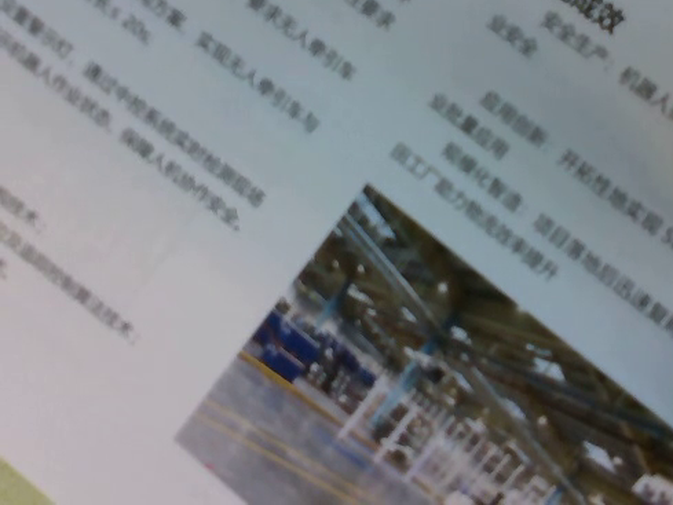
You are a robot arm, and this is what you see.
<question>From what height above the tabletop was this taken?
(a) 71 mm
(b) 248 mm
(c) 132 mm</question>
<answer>(c) 132 mm</answer>
